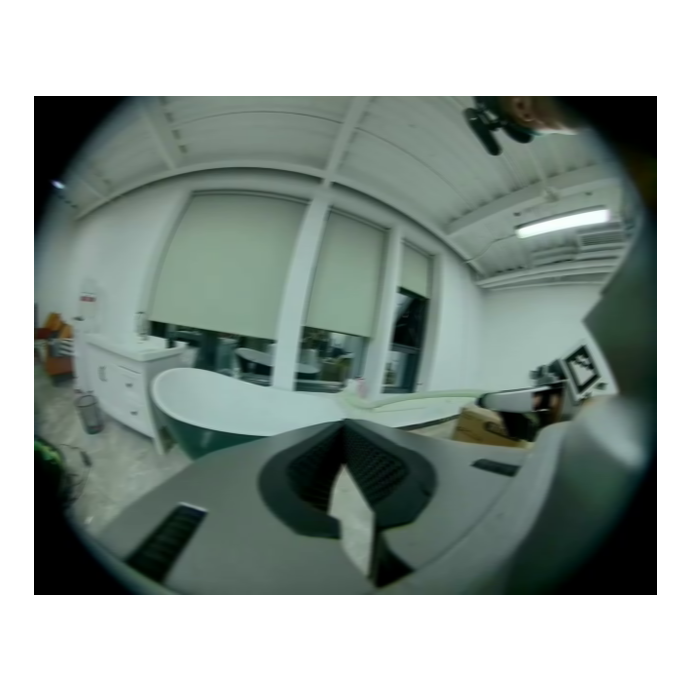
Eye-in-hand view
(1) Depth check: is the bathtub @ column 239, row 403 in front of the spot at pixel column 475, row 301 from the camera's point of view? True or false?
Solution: true
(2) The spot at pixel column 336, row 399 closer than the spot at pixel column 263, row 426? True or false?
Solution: false
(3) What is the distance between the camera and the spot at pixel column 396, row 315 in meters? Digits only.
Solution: 1.87
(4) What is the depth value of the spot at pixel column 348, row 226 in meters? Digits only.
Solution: 1.42
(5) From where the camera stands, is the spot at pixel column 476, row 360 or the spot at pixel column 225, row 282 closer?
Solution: spot at pixel column 225, row 282
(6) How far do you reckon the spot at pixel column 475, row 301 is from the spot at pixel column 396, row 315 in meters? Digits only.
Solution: 1.69
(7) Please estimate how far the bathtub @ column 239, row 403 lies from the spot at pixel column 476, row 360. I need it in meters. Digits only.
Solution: 3.45
